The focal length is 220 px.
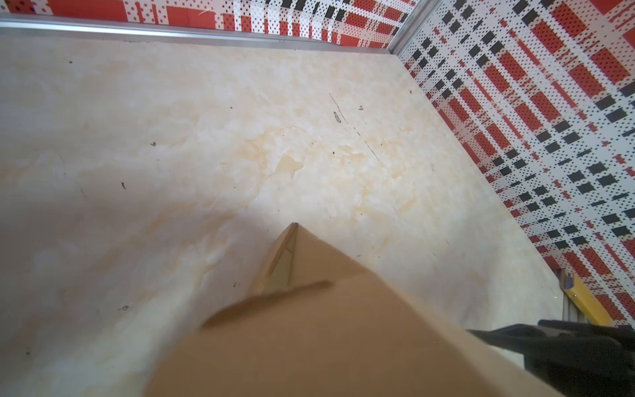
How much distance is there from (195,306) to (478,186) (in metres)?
0.61

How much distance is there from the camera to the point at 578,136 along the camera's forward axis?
0.49 metres

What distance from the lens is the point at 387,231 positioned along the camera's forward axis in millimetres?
329

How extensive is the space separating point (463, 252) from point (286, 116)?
37.1cm

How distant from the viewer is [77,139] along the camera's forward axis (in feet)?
0.64

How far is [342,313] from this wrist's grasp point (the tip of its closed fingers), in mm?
23

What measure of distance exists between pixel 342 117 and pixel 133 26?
1.009 feet

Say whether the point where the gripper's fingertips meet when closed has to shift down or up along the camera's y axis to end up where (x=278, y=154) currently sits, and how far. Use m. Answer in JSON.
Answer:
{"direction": "up", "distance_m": 0.101}

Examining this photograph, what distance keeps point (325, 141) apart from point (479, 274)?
13.56 inches

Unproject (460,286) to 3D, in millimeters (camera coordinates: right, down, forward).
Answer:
(221, 134, 357)

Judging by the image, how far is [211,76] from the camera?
29.1 cm

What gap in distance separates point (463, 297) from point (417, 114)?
38.5cm

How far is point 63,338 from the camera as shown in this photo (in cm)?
14.6

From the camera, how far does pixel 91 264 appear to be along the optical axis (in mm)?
166

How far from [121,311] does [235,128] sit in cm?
19.7

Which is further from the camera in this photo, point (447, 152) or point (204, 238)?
point (447, 152)

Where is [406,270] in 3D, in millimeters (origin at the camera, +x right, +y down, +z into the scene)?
(120, 98, 316)

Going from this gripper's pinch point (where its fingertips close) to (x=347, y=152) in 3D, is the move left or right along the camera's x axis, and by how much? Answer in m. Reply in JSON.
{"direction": "right", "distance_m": 0.041}

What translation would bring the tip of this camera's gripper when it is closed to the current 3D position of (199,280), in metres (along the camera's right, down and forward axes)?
(-0.105, 0.018, 0.100)

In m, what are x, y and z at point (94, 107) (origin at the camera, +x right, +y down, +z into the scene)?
(-0.215, -0.078, 0.210)

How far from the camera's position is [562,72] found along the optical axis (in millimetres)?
482

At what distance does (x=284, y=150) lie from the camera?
0.30 meters

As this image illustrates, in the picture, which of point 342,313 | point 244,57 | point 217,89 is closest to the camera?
point 342,313

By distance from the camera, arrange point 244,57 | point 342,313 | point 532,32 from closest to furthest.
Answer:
point 342,313
point 244,57
point 532,32

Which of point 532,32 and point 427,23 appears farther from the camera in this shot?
point 427,23

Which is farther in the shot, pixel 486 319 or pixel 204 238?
pixel 486 319

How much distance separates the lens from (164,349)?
16.6 cm
